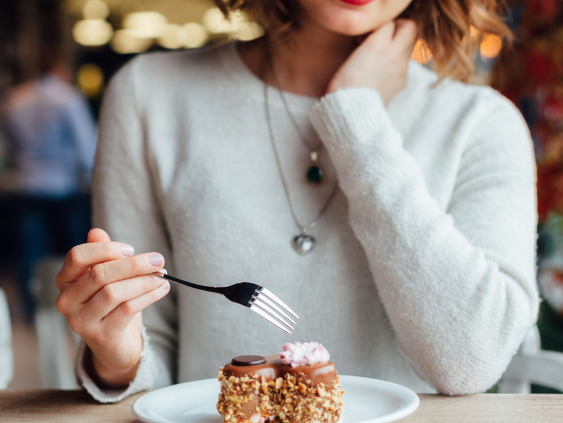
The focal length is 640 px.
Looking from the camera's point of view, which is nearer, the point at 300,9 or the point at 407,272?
the point at 407,272

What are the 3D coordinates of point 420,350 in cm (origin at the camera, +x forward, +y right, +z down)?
(79, 17, 17)

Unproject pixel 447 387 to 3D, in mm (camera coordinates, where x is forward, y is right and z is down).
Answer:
(758, 195, 206)

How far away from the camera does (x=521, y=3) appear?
2.17 meters

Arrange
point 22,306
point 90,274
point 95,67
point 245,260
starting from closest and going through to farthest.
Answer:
point 90,274 → point 245,260 → point 22,306 → point 95,67

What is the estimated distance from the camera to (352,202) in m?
0.84

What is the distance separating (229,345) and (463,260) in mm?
361

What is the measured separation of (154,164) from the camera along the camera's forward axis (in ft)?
3.19

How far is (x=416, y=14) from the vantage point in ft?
3.44

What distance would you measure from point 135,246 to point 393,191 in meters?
0.41

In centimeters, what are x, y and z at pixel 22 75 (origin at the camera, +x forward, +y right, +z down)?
(696, -284, -149)

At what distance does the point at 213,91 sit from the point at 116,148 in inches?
7.0

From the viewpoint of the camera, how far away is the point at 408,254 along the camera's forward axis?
2.55 feet

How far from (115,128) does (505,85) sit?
1.59m

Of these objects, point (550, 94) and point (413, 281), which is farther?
point (550, 94)

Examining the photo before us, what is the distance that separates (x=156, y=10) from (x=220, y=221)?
27.9 feet

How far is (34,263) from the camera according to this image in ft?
13.1

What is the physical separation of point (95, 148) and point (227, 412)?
0.57 m

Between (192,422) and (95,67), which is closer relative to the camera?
(192,422)

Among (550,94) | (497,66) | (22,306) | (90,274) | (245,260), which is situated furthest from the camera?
(22,306)

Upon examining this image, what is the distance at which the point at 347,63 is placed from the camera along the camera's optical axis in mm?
933

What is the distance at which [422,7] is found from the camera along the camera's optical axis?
1.04 meters

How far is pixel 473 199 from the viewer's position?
35.3 inches
